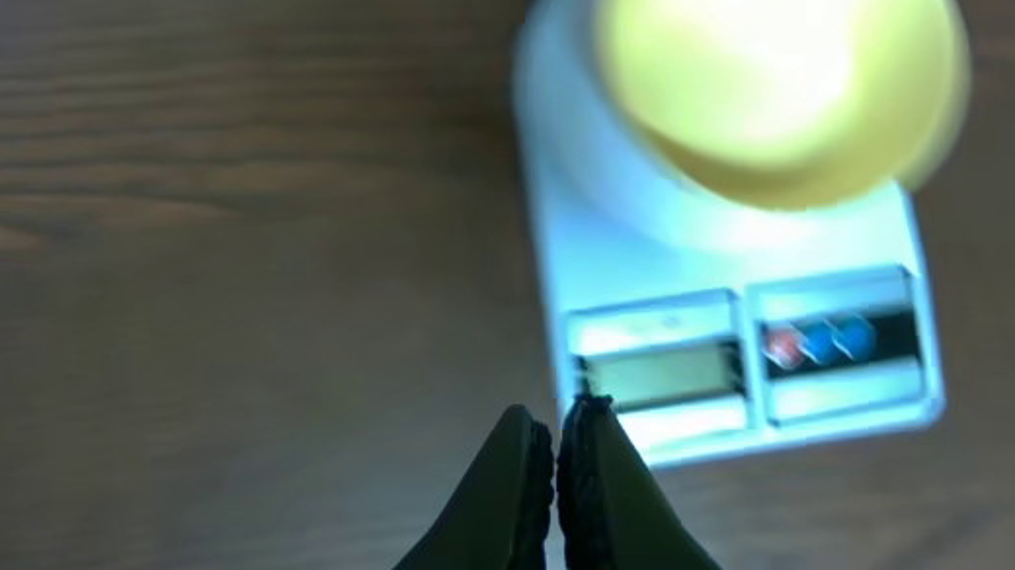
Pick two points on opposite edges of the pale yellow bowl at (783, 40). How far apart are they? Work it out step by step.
Real size ≈ 12.2 cm
Opposite edges: (596, 40), (965, 40)
Size in pixels = 965 - 596 = 369 px
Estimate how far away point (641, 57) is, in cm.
23.9
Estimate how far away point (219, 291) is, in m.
0.259
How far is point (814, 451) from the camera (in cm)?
26.1
